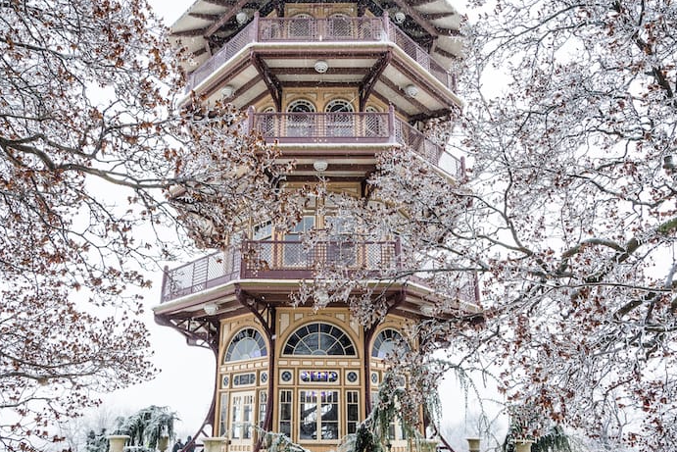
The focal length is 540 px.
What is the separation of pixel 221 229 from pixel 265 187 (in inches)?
28.1

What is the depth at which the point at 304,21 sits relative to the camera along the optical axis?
50.4 feet

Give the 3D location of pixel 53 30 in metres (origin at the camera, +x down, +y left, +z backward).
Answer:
(-1.90, 2.81, -5.27)

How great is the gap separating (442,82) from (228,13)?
676cm

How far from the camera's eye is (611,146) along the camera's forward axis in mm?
7350

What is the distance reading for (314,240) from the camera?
33.4 feet

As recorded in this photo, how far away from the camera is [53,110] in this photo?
226 inches

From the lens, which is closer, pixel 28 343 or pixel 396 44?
pixel 28 343

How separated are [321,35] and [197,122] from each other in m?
10.3

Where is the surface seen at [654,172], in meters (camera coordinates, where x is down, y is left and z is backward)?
(-0.58, -3.50, -6.22)

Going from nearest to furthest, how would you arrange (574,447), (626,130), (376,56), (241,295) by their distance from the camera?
(626,130) → (241,295) → (376,56) → (574,447)

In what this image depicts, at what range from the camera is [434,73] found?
16.7 meters

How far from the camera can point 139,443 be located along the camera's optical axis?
1698 cm

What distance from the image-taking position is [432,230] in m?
8.90

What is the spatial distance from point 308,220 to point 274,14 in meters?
6.43

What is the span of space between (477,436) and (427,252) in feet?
16.8

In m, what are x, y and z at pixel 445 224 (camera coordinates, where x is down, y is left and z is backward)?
(-0.01, -1.71, -8.82)

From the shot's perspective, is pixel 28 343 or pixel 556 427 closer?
pixel 28 343

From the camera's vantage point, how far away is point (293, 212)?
656 cm

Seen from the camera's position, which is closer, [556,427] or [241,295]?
[241,295]

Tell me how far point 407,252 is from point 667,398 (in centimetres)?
527

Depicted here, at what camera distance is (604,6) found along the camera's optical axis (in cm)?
632

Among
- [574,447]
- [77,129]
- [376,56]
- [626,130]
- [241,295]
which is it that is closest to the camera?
[77,129]
